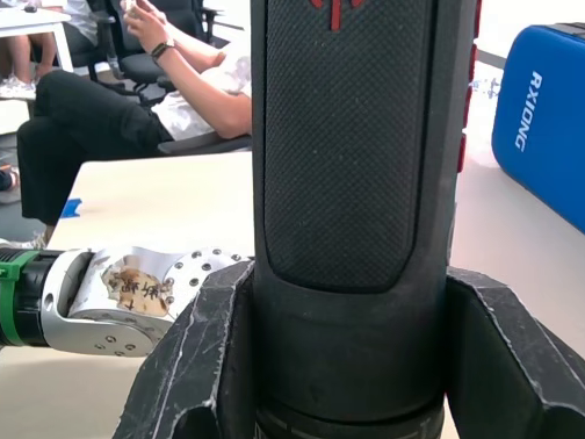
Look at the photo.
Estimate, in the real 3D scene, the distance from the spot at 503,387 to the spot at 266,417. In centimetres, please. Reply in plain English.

Around 4.3 centimeters, point to point.

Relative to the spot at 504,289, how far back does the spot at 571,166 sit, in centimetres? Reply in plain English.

43.0 centimeters more distance.

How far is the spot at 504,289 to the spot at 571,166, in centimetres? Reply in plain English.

About 52.2 centimeters.

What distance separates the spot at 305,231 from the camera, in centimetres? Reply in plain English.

6.9 centimeters or so.

